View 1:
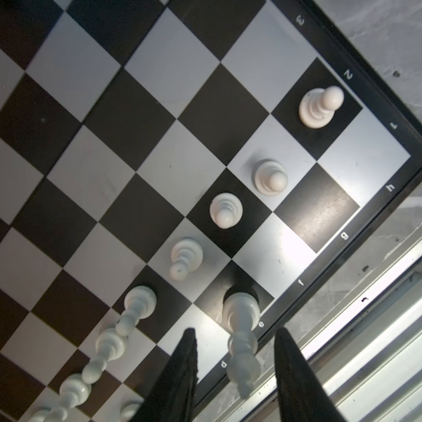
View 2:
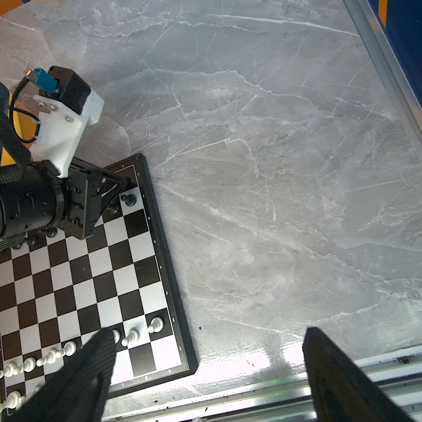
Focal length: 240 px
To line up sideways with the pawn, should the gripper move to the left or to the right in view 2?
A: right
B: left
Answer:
B
